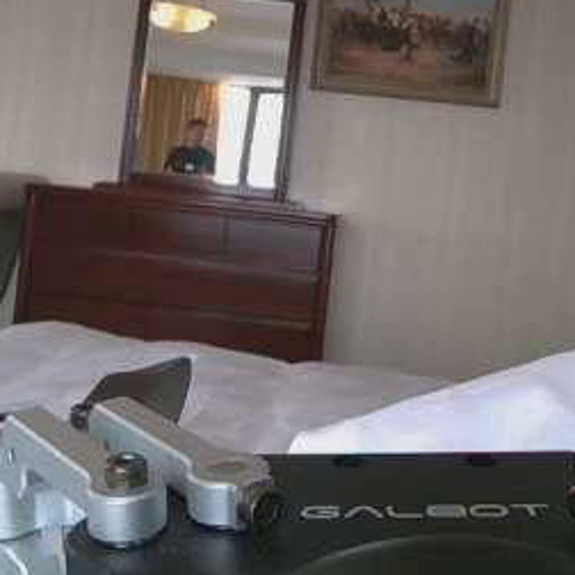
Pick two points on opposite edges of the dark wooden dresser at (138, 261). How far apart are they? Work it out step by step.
True size ≈ 111.4 cm
Edge pixels: (23, 246), (326, 287)
Size in pixels = √((326 - 23)² + (287 - 246)²) = 306 px
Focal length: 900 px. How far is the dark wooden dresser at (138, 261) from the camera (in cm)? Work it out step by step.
Depth = focal length × true size / size in pixels = 900 × 111.4 / 306 = 327.6 cm
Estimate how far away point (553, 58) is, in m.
3.725
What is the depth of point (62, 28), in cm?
375.0
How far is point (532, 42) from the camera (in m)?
3.728
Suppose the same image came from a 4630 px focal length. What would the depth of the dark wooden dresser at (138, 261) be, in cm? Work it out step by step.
Depth = focal length × true size / size in pixels = 4630 × 111.4 / 306 = 1685.6 cm
